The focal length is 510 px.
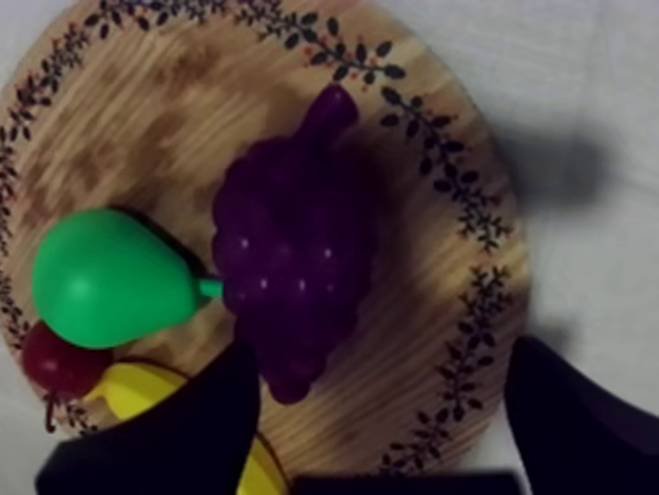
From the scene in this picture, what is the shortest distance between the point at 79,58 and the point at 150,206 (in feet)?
0.293

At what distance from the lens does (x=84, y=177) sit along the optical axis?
255 mm

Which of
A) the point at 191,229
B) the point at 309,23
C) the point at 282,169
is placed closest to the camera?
the point at 282,169

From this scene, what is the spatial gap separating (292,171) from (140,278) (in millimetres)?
89

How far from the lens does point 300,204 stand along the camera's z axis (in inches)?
7.11

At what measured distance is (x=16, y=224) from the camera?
0.883 ft

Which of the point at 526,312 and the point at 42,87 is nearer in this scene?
the point at 526,312

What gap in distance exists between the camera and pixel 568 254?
21.7cm

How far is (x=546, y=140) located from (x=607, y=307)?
0.087 metres

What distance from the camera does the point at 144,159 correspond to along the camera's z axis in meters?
0.246

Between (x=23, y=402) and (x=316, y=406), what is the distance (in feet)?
0.782

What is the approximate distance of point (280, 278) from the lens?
18.9 centimetres

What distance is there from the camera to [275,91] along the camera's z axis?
220 millimetres

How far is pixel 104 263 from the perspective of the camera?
0.683 ft

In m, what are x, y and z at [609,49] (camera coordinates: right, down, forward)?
(0.122, -0.089, 0.188)

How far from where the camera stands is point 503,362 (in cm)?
22.6

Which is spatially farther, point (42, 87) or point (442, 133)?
point (42, 87)

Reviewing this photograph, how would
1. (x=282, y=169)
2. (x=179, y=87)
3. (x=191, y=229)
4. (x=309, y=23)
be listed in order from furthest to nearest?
1. (x=191, y=229)
2. (x=179, y=87)
3. (x=309, y=23)
4. (x=282, y=169)

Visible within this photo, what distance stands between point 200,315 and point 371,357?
93 millimetres

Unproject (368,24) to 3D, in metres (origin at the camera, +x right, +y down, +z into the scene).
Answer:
(0.015, -0.094, 0.199)

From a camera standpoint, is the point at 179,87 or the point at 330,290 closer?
the point at 330,290

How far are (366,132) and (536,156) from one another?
2.97 inches

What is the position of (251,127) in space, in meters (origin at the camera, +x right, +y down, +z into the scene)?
(-0.036, -0.055, 0.230)
